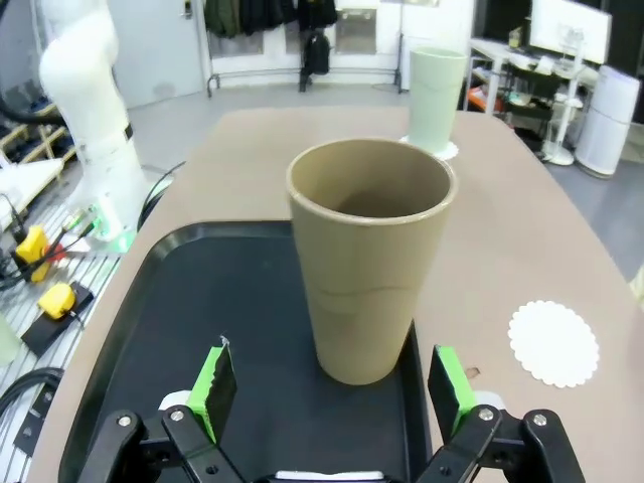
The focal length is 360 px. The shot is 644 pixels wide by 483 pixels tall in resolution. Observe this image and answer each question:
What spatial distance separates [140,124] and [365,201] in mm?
3671

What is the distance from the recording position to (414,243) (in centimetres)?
15.8

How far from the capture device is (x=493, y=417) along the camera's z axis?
9.4 centimetres

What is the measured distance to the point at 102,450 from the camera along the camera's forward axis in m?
0.078

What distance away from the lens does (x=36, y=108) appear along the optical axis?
6.828 feet

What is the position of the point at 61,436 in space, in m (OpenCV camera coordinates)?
(-0.214, 0.148, 0.214)

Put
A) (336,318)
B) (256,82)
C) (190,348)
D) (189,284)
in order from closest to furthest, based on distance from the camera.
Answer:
1. (336,318)
2. (190,348)
3. (189,284)
4. (256,82)

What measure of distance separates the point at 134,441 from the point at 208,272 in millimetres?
276

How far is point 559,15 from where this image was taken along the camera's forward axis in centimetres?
179.9

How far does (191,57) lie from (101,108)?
3589 millimetres

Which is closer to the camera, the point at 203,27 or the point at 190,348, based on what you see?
the point at 190,348

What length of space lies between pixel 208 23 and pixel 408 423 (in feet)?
12.647

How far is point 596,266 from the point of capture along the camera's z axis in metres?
0.348

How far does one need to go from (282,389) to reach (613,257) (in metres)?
2.130

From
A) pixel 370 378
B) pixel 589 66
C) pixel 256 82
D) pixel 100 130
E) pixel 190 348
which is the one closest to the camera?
pixel 370 378

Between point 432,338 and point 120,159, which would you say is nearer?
point 432,338

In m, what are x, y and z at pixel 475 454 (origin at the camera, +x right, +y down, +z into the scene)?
(0.039, 0.052, 0.079)

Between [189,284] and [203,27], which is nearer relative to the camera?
[189,284]

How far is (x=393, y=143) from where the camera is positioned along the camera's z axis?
0.204 metres

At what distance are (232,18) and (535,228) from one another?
354.8 centimetres

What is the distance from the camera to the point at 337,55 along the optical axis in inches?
135.47

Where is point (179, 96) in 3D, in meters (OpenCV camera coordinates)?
(-1.635, -1.783, 3.639)

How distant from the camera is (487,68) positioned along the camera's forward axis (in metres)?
2.599
